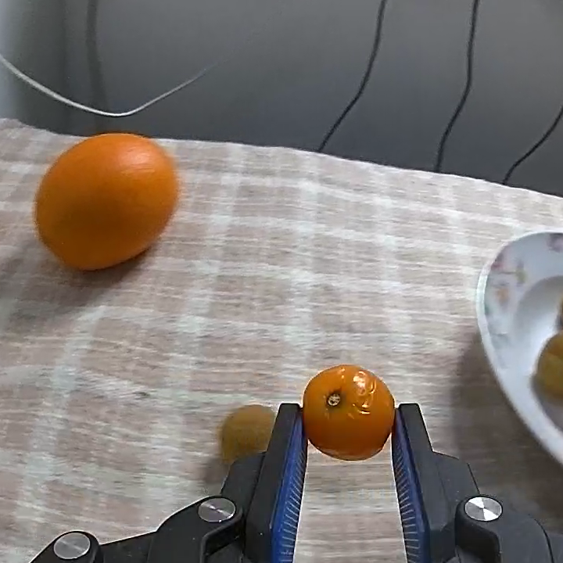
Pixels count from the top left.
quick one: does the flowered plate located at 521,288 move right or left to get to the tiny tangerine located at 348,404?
left
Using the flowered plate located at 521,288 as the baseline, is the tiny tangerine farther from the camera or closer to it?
closer
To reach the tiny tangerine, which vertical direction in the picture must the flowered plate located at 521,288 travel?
down
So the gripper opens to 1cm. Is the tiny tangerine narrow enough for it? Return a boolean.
False
